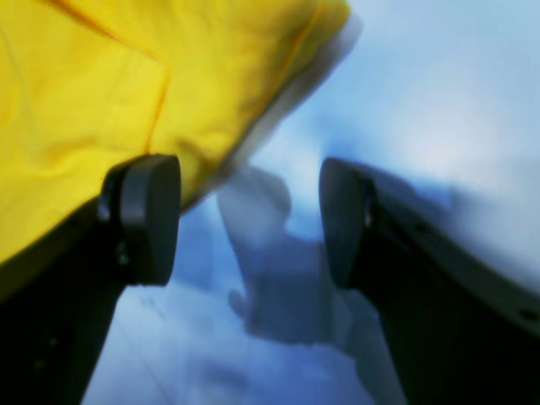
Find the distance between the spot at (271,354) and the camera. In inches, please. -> 6.0
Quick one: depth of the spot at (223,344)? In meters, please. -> 0.162
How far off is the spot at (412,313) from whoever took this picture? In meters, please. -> 0.073
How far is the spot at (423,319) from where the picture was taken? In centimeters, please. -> 7.0
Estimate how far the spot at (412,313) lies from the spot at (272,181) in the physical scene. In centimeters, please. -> 7.8
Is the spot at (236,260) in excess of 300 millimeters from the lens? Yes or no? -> No
